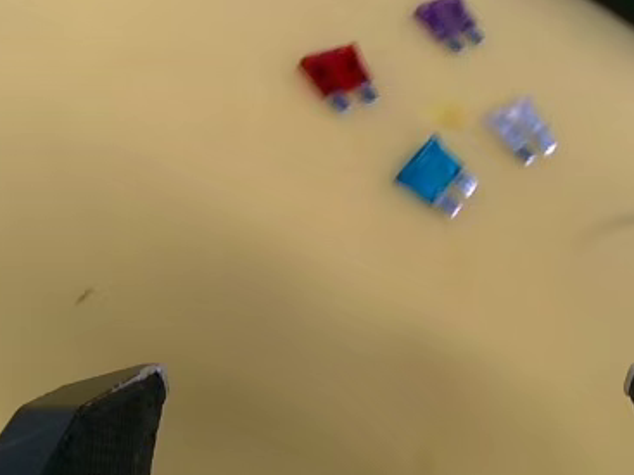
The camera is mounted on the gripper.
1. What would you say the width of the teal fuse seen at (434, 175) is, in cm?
about 1.9cm
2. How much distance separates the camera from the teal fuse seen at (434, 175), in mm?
about 182mm
